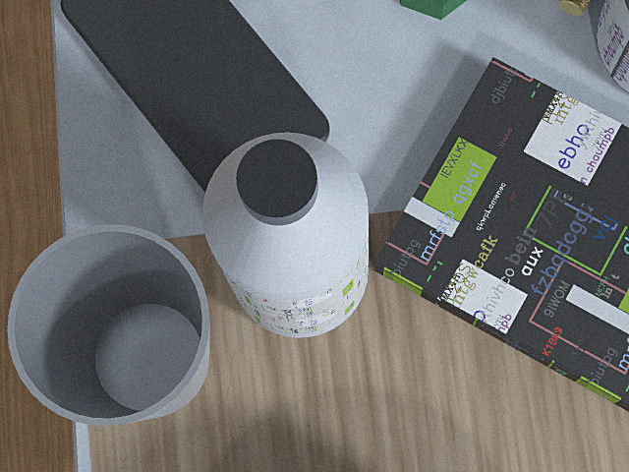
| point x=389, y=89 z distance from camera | 26.7 inches |
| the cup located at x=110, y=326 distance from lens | 25.7 inches |
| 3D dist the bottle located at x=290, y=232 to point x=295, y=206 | 0.9 inches |
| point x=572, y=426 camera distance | 25.1 inches |
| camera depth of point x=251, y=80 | 26.5 inches |
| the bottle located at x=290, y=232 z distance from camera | 20.1 inches |
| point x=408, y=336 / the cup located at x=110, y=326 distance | 5.7 inches |
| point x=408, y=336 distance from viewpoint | 25.6 inches |
